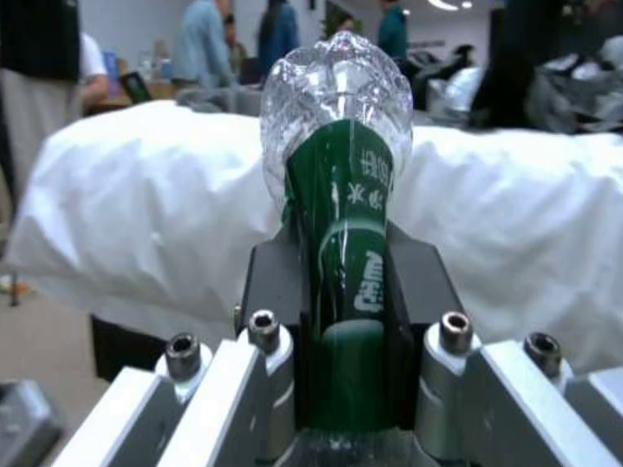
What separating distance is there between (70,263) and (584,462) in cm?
49.2

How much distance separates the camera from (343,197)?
107mm

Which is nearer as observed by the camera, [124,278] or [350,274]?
[350,274]

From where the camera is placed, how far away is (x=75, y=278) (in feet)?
1.467

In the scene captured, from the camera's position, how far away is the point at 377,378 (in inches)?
3.80

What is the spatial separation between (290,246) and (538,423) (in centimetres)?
6.9

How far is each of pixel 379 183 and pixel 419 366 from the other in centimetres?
4.1

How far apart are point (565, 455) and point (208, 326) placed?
386 mm

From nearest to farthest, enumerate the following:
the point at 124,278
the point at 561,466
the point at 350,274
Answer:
the point at 561,466
the point at 350,274
the point at 124,278

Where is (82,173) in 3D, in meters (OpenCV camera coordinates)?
(-0.262, -0.051, 0.454)

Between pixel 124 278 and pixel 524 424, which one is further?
pixel 124 278

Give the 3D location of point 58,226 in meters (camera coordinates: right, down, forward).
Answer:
(-0.284, -0.005, 0.444)

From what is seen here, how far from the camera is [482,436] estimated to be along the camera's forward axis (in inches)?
2.77

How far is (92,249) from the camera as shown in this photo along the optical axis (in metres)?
0.431

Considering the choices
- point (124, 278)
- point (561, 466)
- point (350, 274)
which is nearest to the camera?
point (561, 466)

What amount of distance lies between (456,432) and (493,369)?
1.8cm

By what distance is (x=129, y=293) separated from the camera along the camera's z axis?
0.420m

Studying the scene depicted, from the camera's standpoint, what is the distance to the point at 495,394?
6.6cm

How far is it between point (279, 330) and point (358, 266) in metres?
0.027

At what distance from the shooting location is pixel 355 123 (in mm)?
113

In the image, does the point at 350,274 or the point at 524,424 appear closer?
the point at 524,424

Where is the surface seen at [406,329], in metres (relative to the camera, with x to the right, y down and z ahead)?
(0.020, 0.015, 0.084)

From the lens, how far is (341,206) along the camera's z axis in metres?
0.107
